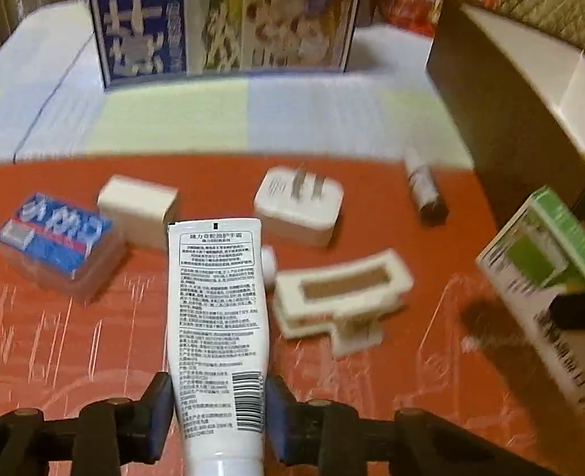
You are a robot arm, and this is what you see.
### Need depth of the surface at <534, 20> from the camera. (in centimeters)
64.1

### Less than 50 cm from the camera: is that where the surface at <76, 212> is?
Yes.

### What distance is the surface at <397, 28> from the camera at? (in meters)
0.622

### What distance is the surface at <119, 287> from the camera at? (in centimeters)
26.1

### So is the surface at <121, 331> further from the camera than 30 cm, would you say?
No.

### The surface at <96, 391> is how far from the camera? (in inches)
8.3

